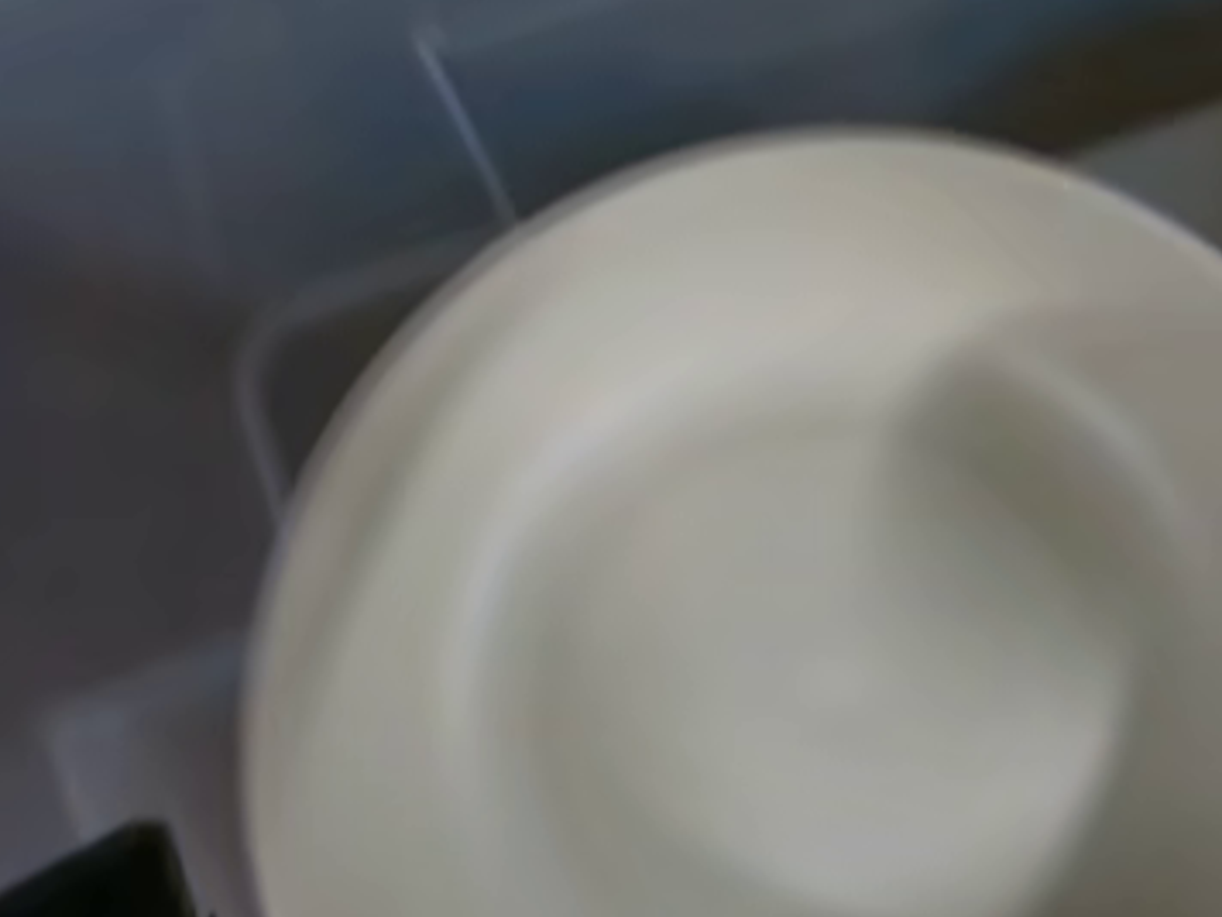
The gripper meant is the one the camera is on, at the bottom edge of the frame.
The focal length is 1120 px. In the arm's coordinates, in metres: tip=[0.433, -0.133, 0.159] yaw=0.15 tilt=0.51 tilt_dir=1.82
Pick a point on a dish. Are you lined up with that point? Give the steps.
Dish: at (852, 599)
Where the gripper would land: (773, 677)
Gap right in the image ≈ 0.017 m
Gap up in the image ≈ 0.017 m
Image right, in the arm's axes = (cos(yaw), sin(yaw)) = (cos(0.15), sin(0.15)) = (0.989, 0.149)
Image up, in the arm's axes = (-sin(yaw), cos(yaw)) = (-0.149, 0.989)
Move = gap right × image right + gap up × image up = 0.017 × (0.989, 0.149) + 0.017 × (-0.149, 0.989) = (0.014, 0.019) m
Goal = tip + move = (0.433, -0.133) + (0.014, 0.019) = (0.447, -0.114) m
Distance to move = √(0.014² + 0.019²) = 0.024 m
Lined up (within 0.02 m)? 0.024 ≥ 0.02, so no
